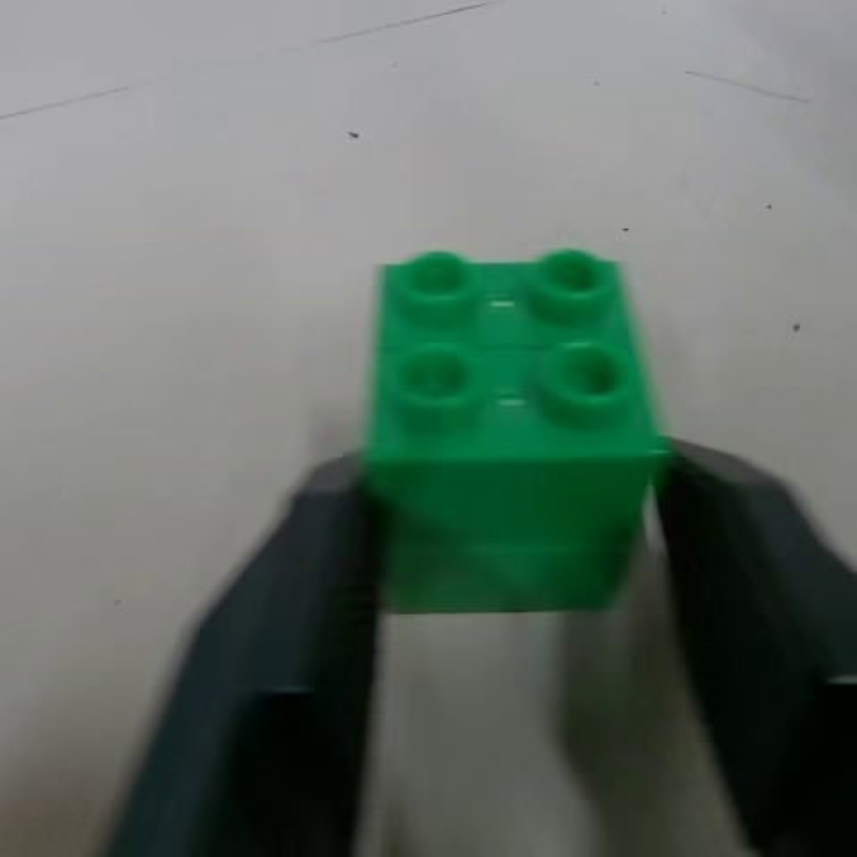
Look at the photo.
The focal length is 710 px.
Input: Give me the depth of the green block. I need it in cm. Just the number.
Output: 8.1
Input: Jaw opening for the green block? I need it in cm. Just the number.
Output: 3.3
